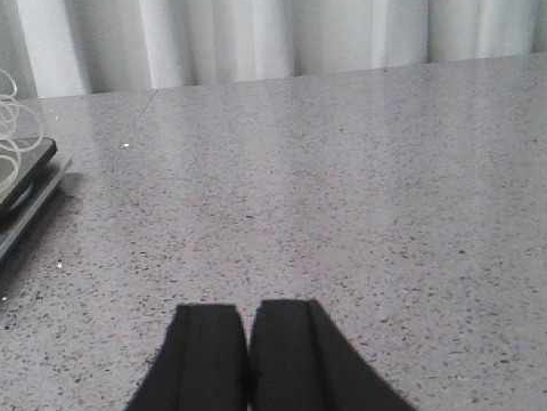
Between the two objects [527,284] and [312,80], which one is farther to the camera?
[312,80]

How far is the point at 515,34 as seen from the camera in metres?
0.68

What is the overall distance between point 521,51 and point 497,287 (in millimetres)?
503

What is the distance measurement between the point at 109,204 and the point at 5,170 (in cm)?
7.3

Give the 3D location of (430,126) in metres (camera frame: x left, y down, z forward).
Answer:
(-0.133, -0.068, 0.489)

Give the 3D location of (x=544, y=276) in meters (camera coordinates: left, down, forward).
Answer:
(-0.131, 0.034, 0.285)

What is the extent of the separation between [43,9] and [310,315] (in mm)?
658

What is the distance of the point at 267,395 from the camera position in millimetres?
82

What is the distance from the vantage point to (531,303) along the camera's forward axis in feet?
0.88

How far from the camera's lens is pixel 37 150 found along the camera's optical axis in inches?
15.78

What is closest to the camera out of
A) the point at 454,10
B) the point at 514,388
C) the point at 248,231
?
the point at 514,388

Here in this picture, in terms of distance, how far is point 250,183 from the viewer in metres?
0.41

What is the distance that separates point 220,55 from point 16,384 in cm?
52.9

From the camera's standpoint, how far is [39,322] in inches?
10.87

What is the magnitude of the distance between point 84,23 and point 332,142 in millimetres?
377

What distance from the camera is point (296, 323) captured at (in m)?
0.10

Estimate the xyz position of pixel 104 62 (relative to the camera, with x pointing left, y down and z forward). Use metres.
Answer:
(0.213, -0.180, 0.692)

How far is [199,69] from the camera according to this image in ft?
2.29

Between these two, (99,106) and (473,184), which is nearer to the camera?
(473,184)

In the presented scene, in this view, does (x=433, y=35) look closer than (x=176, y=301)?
No

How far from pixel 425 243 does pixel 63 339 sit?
197mm

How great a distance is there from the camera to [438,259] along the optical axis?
0.30 m

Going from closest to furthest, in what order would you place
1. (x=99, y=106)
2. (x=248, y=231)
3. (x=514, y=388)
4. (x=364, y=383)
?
(x=364, y=383) → (x=514, y=388) → (x=248, y=231) → (x=99, y=106)
